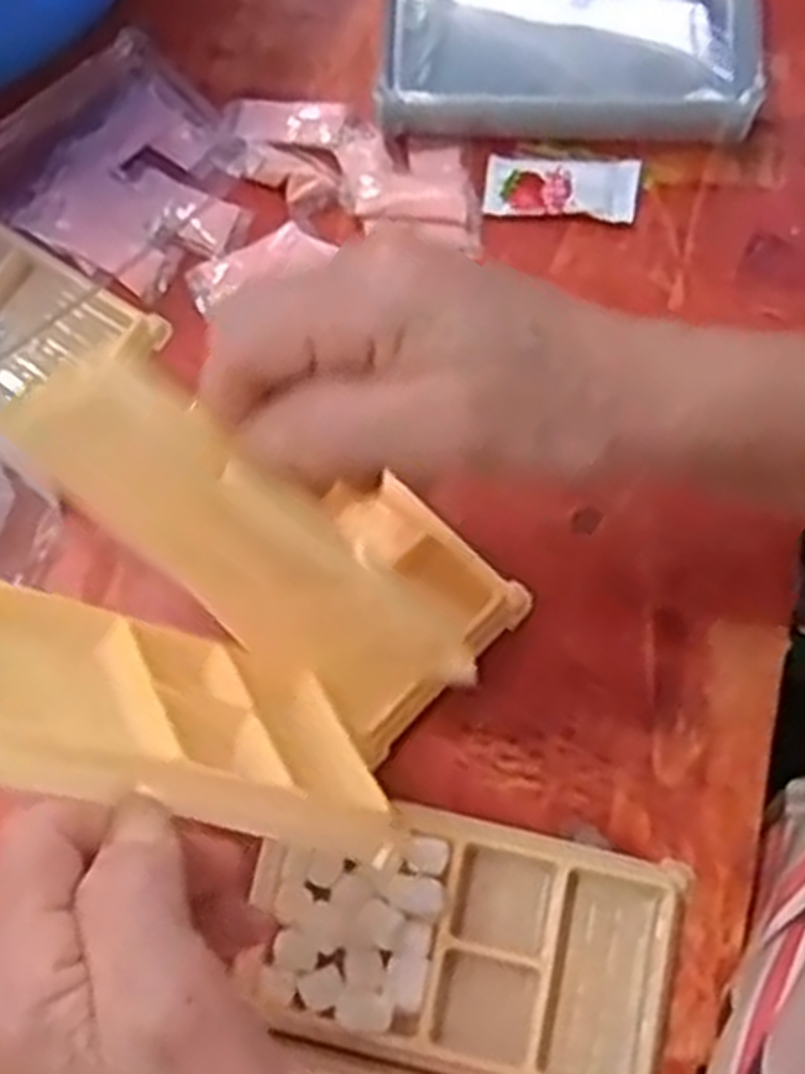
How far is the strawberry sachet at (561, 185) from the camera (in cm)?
47.6
